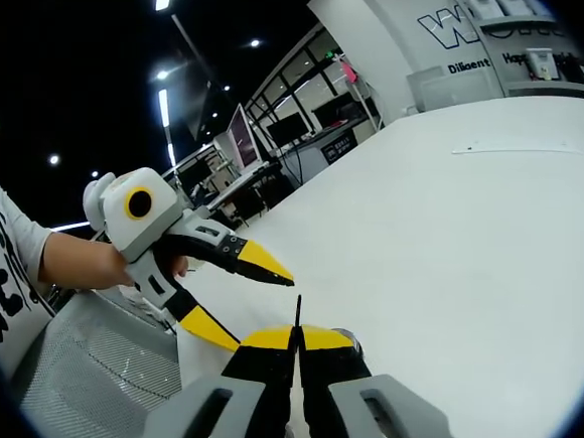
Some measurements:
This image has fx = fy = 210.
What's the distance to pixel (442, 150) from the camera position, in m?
Somewhere near 0.348m.

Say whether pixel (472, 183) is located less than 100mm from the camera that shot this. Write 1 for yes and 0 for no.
0

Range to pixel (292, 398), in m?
The camera is 0.123m from pixel (292, 398).

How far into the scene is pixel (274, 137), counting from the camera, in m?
Estimated at 2.503m.

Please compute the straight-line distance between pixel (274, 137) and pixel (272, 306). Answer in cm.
I get 252.8cm.

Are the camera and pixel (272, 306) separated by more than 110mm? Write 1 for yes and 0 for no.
1

